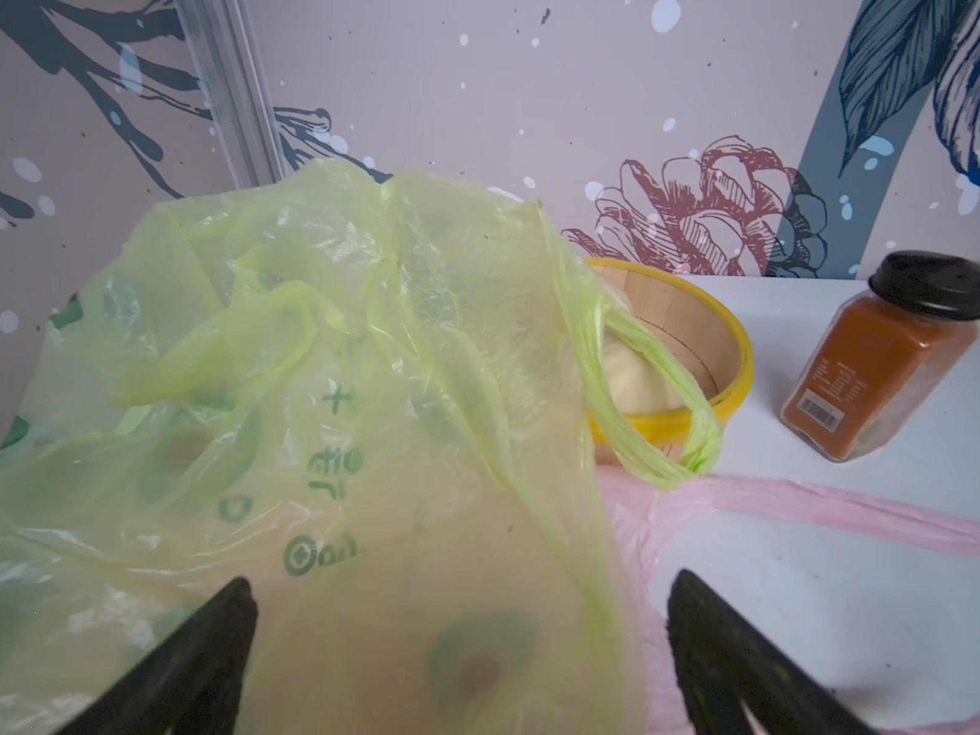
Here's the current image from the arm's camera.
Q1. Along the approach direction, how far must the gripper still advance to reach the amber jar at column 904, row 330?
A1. 11.9cm

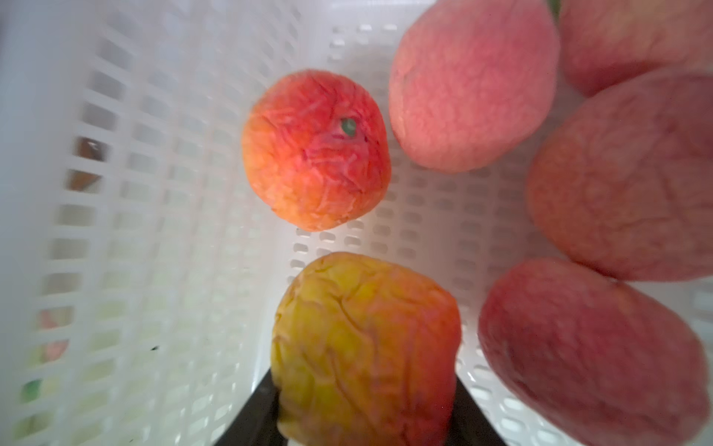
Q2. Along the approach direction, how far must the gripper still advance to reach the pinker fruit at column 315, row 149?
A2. 3.0cm

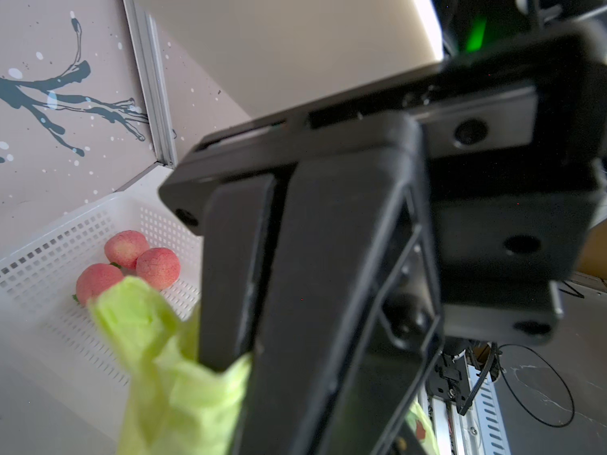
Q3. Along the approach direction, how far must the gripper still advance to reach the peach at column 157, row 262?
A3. 31.7cm

